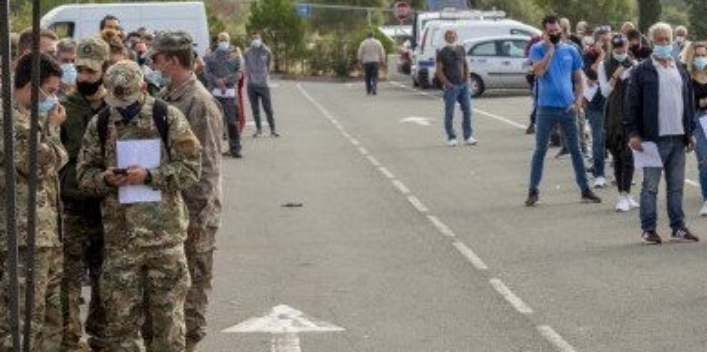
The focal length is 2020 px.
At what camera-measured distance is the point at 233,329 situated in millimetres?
14245

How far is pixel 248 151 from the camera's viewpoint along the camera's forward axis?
3352 cm

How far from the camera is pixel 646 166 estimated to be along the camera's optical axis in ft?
61.9

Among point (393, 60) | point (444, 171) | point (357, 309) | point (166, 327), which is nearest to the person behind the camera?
point (166, 327)

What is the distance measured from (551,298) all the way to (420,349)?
2.44m

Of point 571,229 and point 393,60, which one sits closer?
point 571,229

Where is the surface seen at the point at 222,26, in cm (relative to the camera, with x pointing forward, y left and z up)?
(7498, 483, 554)

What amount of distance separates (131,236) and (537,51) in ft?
64.8

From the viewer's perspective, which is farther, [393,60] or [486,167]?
[393,60]

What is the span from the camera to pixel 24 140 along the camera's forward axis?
36.0 ft

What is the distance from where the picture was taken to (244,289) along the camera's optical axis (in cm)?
1641

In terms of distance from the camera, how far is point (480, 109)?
45477 mm

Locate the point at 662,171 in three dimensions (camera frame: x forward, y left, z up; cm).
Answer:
(1961, -301, 4)

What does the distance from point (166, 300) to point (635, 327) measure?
12.8 feet

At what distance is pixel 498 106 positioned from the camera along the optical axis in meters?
47.0

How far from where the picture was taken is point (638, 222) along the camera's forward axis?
20.8 m

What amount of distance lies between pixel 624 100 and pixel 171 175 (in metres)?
9.72

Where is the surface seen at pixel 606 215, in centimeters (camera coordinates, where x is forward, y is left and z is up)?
(2177, -273, -42)

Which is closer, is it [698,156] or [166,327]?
[166,327]

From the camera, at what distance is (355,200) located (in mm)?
24503

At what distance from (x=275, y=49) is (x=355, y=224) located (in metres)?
48.4

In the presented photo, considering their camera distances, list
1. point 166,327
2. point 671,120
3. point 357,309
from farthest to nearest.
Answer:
point 671,120
point 357,309
point 166,327

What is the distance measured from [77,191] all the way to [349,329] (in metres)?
3.18
